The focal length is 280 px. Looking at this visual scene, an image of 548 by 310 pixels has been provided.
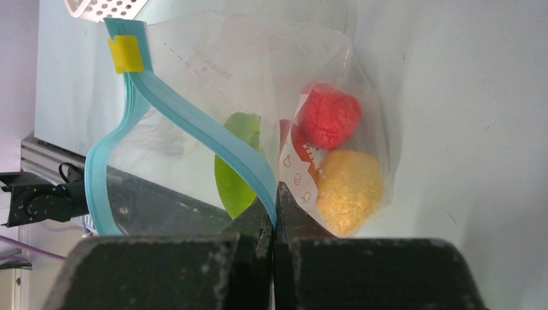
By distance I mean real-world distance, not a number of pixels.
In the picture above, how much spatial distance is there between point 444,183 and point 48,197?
54.1 cm

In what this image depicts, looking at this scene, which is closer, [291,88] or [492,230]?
[492,230]

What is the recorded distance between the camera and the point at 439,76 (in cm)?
27.5

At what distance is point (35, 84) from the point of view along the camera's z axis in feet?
2.12

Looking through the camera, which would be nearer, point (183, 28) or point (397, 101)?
point (397, 101)

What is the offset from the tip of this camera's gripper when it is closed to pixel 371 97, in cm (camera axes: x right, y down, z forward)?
(10.6, -8.1, 15.5)

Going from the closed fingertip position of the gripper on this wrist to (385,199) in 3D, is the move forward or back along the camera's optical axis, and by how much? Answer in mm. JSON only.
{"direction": "forward", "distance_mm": 158}

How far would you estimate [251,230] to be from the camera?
8.4 centimetres

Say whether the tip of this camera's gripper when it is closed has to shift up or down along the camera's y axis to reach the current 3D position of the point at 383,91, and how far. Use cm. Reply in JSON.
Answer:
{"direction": "up", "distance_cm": 8.7}

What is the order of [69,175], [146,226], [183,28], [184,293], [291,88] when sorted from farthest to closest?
[69,175] → [146,226] → [183,28] → [291,88] → [184,293]

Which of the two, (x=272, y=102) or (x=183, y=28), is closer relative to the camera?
(x=272, y=102)

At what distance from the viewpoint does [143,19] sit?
45.0cm

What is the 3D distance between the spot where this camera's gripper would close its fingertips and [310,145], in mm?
138

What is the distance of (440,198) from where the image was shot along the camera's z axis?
0.928 ft

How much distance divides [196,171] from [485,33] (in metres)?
0.39

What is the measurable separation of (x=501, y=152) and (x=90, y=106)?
0.64 metres

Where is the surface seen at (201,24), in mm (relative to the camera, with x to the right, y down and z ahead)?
(-107, -188, 393)

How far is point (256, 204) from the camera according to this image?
4.27 inches

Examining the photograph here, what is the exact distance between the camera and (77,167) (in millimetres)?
544

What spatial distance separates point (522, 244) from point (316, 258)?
323 mm

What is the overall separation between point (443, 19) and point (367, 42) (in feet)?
0.24

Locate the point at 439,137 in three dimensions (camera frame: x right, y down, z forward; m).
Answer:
(0.165, -0.019, 0.279)

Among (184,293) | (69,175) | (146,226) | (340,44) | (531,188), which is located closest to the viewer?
(184,293)

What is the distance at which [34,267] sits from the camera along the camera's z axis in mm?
671

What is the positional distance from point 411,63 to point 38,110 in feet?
2.47

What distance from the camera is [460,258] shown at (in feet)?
0.11

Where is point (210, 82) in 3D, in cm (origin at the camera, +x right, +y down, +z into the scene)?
(-9.0, -10.0, 37.7)
